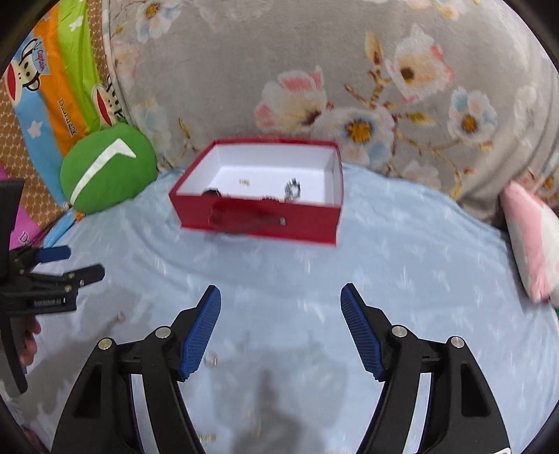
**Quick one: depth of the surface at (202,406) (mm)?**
Measured from the camera, the surface at (202,406) is 174 mm away.

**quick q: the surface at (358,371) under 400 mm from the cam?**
Yes

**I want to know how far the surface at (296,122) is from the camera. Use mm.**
The surface at (296,122) appears at a camera distance of 479 mm.

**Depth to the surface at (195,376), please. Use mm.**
The camera is separated from the surface at (195,376) by 203 mm.

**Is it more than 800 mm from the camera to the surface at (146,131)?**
No

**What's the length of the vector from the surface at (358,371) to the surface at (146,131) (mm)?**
The direct distance between the surface at (358,371) and the surface at (146,131) works out to 815 mm.

